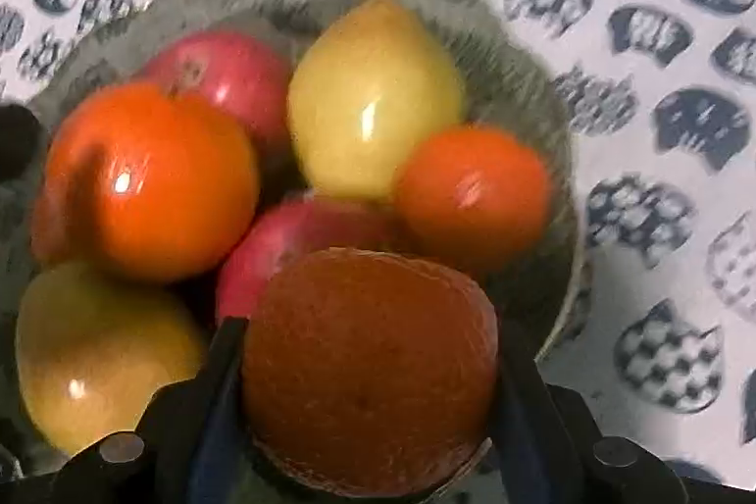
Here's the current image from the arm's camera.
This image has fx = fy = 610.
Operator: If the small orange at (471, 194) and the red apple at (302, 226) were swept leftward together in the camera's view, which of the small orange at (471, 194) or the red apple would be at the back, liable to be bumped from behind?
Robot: the small orange
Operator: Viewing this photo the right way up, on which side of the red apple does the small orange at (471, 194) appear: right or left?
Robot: right
